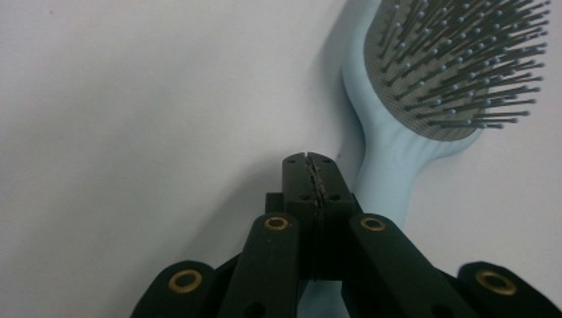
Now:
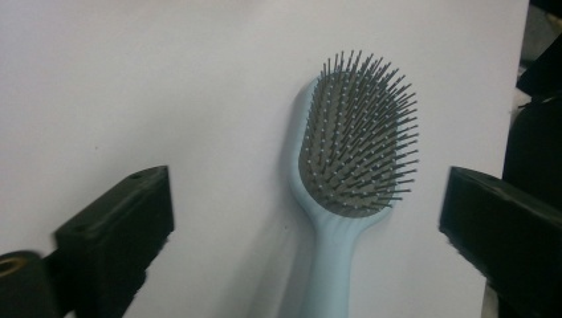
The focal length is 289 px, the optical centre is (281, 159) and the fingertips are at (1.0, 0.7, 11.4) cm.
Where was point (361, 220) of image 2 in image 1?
[441, 144]
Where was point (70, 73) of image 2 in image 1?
out of view
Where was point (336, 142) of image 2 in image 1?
[426, 26]
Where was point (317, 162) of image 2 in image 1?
[393, 45]
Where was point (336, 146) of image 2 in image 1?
[424, 32]
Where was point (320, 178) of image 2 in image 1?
[393, 68]
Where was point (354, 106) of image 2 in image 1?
out of view
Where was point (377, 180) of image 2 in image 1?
[473, 93]
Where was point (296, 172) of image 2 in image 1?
[358, 54]
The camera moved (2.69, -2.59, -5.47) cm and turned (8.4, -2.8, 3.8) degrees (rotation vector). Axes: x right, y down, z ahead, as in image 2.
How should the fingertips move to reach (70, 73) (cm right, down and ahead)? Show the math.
In image 1: out of view, so can't triangulate
Estimated depth ≈ 19.2 cm
Right of the camera ≈ -14.2 cm
Down from the camera ≈ -5.8 cm
Offset = (right, down, depth) − fingertips = (-14.2, -5.8, 19.2) − (1.0, 0.7, 11.4) = (-15.2, -6.5, 7.8) cm
Would the fingertips close on that exact spot? no
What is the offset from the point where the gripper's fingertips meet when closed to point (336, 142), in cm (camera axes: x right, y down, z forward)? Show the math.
In image 1: (426, 26)
Lens distortion: small
With the camera's turn undone = (426, 26) rotated by (-8.4, 2.8, -3.8) degrees = (428, 63)
Shift in x = 428 − 336 = 92 px
Pixels from centre = 428 − 281 = 147 px
Depth = (focal length × move right − pixels from centre × move ahead) / shift = (289 × 2.69 − 147 × (-5.47)) / 92 = (777.41 − (-804.09)) / 92 = 1581.5 / 92 = 17.2 cm
Right of the camera = (x − centre x) × depth / focal length = (336 − 281) × 17.2 / 289 = 3.3 cm
Down from the camera = (y − centre y) × depth / focal length = (142 − 159) × 17.2 / 289 = -1.0 cm
Offset = (right, down, depth) − fingertips = (3.3, -1.0, 17.2) − (1.0, 0.7, 11.4) = (2.3, -1.7, 5.8) cm
Would the fingertips close on that exact spot? no
